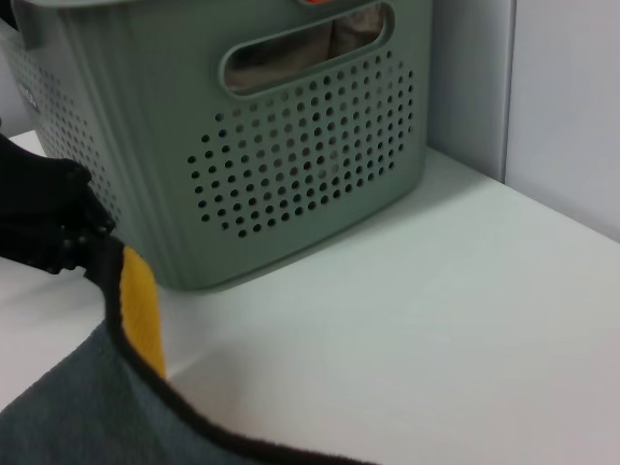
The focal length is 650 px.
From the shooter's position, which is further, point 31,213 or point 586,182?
point 586,182

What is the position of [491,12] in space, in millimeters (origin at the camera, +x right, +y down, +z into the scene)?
(122, -148, 437)

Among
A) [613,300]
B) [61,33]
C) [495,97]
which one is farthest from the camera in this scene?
[495,97]

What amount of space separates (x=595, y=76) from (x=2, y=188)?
334 millimetres

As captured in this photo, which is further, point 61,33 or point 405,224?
point 405,224

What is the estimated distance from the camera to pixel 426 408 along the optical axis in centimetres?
32.8

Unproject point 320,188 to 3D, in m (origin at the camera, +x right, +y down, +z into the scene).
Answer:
(0.007, -0.029, 0.434)

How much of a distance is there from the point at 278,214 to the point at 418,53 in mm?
142

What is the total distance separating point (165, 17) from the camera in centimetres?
31.5

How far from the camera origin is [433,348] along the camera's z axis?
1.189 ft

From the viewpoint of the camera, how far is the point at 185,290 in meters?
0.42

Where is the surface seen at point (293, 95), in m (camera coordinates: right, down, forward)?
(-0.010, -0.080, 0.379)

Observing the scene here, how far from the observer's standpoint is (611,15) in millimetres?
359

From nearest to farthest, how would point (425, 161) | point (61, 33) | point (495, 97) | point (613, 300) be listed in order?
1. point (61, 33)
2. point (613, 300)
3. point (495, 97)
4. point (425, 161)

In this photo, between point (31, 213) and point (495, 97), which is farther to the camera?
point (495, 97)

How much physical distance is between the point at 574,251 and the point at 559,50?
0.13 m

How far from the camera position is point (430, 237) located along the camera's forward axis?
0.45 m

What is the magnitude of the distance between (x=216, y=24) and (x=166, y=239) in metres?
0.13

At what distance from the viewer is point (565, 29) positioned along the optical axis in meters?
0.39

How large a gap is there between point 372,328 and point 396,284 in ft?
0.14

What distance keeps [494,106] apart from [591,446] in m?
0.26

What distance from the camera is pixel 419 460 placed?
303 mm

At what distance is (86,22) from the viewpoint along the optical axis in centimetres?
31.2
